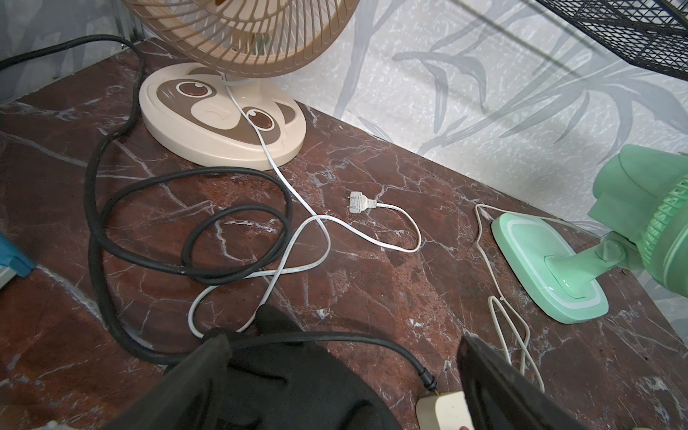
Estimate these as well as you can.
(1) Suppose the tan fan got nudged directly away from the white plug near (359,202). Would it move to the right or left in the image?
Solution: Left.
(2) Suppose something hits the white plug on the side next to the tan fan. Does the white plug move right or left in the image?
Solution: Right.
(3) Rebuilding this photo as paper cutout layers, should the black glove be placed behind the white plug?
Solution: No.
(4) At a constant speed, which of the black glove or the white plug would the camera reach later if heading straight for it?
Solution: The white plug.
